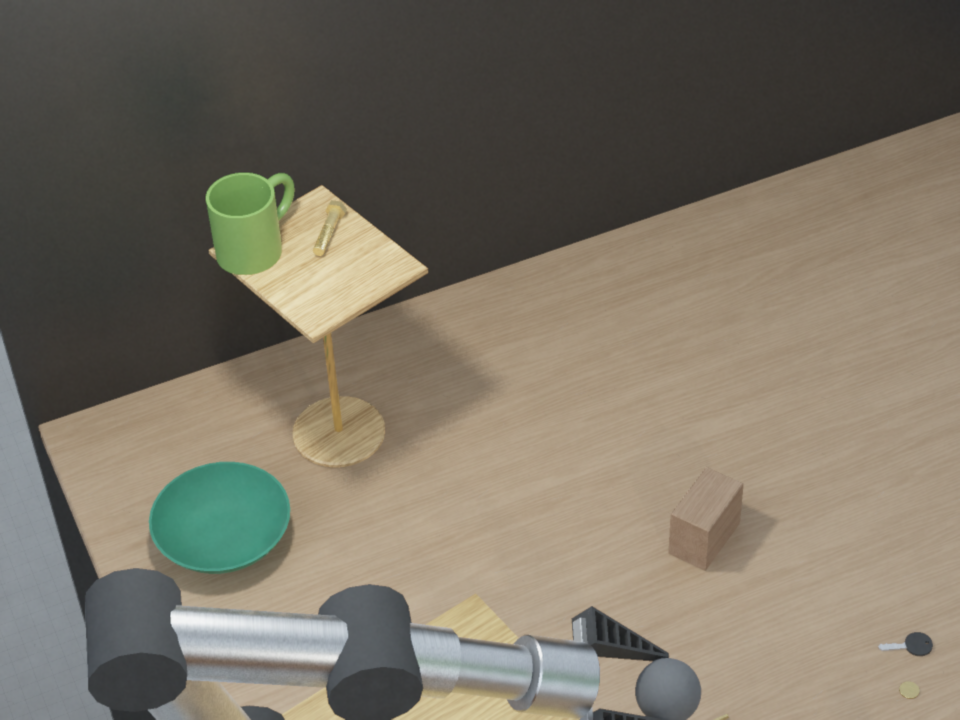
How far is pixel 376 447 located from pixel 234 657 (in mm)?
627

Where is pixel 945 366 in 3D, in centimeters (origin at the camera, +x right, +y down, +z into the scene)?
(52.4, 0.7, 227.7)

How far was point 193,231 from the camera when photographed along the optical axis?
2.17 metres

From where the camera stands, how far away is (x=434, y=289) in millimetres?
2387

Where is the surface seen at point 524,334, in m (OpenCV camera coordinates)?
(0.051, -0.029, 2.334)

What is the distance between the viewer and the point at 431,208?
2.30 m

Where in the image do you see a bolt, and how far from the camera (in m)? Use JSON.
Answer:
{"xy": [329, 225], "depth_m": 2.057}

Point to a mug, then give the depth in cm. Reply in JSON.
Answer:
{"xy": [247, 221], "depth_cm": 198.0}

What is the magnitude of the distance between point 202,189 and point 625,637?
0.69m

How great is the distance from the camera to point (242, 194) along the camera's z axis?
2.04m

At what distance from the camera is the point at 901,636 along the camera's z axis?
79.64 inches

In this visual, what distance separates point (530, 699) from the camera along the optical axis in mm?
1707

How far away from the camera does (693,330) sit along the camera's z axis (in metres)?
2.33

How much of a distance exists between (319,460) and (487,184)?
0.38 metres

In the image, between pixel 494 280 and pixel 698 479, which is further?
pixel 494 280

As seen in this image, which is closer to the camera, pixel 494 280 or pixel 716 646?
pixel 716 646

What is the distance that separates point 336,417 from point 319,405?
2.06 inches

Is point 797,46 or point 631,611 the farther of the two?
point 797,46

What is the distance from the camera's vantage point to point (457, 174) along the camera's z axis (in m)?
2.28
